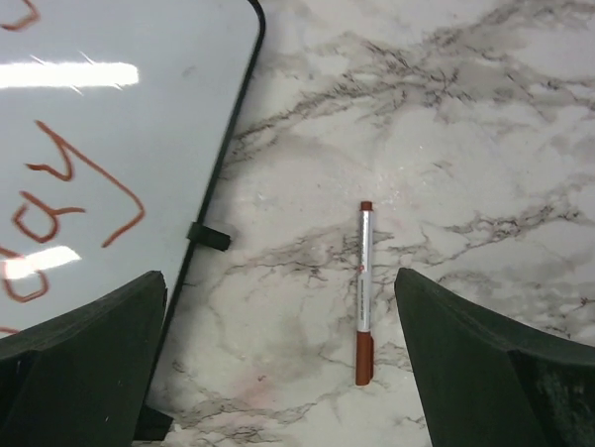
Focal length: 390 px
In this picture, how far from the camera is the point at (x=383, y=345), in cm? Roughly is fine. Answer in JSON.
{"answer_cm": 30}
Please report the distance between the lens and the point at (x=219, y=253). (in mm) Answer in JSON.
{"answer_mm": 315}
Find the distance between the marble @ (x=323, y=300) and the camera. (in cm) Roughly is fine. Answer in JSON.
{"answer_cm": 31}
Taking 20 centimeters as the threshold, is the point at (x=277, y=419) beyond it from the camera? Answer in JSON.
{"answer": true}
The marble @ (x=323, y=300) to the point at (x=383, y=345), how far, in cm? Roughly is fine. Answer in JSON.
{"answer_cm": 6}
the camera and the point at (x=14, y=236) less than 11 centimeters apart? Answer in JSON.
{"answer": false}
